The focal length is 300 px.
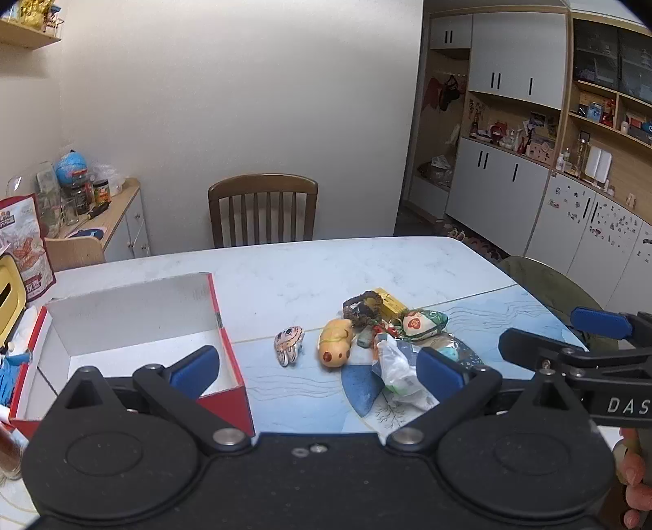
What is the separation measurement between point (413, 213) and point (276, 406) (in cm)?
307.5

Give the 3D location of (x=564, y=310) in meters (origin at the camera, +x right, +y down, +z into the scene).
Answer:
(0.651, 0.086, 0.614)

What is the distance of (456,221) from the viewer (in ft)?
8.972

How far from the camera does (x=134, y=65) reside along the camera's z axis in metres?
0.782

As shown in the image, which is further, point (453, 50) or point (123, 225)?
point (453, 50)

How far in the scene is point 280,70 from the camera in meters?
1.017

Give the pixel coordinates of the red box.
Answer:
(228, 359)

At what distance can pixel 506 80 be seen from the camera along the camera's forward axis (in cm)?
168.2

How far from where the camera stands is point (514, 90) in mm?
1659

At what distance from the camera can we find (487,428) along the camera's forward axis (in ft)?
0.186

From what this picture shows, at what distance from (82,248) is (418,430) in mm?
786

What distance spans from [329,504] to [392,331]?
446 millimetres

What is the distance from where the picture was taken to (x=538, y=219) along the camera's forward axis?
5.888 feet

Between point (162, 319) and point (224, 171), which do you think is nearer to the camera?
point (162, 319)

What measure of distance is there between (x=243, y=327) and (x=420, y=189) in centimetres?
301.0

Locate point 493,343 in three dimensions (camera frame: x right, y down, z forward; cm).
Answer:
(31.4, 11.9, 47.9)

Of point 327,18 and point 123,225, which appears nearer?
point 123,225

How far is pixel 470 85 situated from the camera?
2.047 metres
